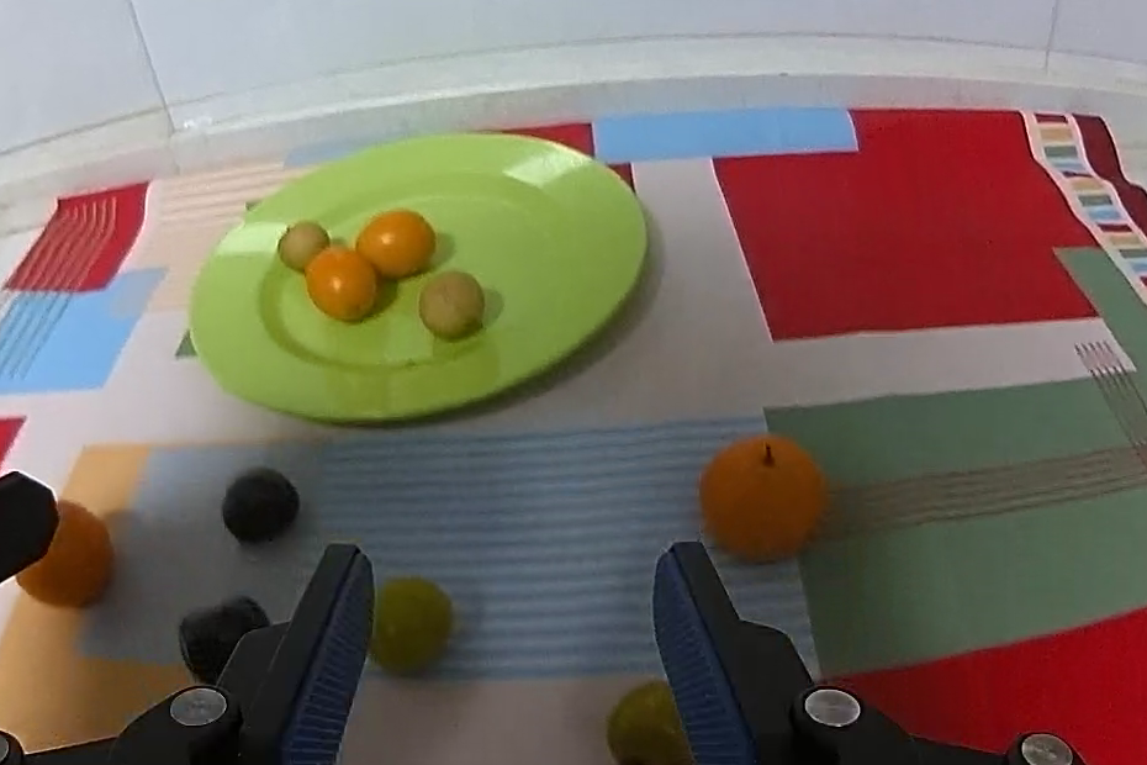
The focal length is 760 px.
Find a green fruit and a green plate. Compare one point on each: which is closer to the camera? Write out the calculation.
Green fruit: pixel (410, 615), depth ~ 20.8 cm
Green plate: pixel (546, 225), depth ~ 36.9 cm
Comparison: 20.8 < 36.9
Closer to the camera: green fruit
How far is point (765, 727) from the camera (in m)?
0.073
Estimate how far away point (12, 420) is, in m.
0.330
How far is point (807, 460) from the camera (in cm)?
22.0
